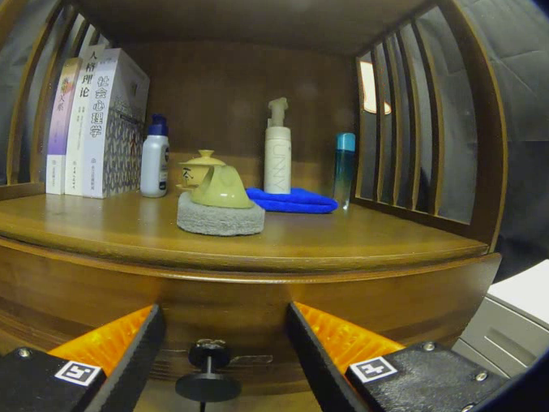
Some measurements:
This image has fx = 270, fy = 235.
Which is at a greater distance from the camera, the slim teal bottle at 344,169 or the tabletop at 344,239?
the slim teal bottle
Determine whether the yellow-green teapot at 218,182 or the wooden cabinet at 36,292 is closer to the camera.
the wooden cabinet
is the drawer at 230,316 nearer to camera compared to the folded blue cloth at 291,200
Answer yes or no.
yes
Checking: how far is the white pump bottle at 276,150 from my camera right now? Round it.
17 inches
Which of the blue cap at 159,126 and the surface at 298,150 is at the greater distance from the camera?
the surface at 298,150
